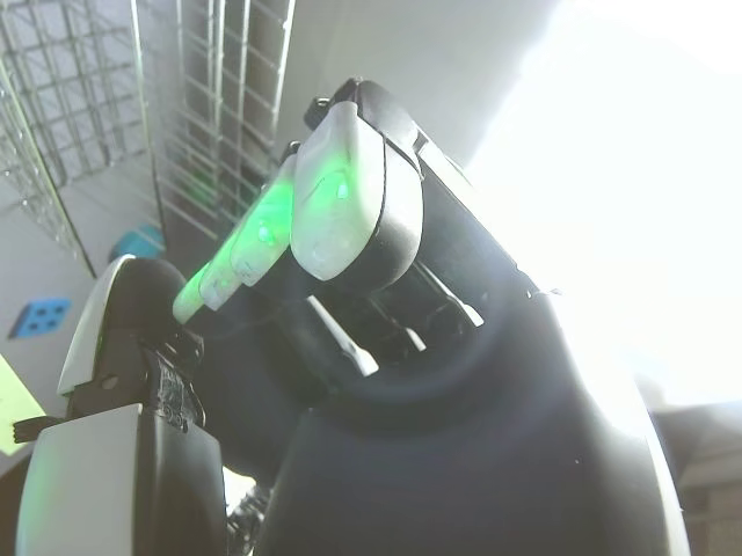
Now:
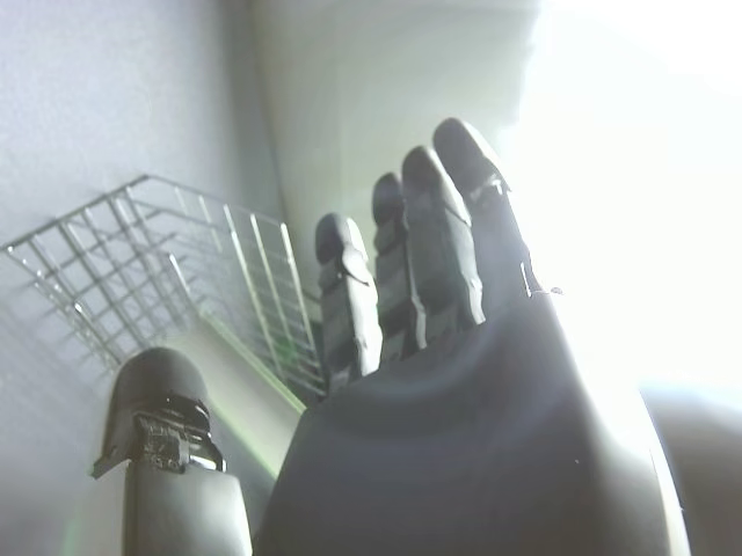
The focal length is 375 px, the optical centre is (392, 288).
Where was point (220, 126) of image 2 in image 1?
out of view
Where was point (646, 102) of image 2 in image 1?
[687, 34]
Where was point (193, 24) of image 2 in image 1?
out of view
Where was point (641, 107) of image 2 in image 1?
[681, 37]
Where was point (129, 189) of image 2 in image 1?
out of view
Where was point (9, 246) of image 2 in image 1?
out of view
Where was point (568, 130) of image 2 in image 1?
[604, 34]
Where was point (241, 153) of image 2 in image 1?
out of view
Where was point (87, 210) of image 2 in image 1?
out of view
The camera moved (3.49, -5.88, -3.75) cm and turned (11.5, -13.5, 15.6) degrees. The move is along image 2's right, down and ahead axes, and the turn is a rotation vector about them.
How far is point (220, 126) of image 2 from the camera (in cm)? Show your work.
In image 1: out of view, so can't triangulate
Depth by eye: about 36.7 cm
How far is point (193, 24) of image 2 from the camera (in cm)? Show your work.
In image 1: out of view, so can't triangulate
Depth by eye: about 31.1 cm
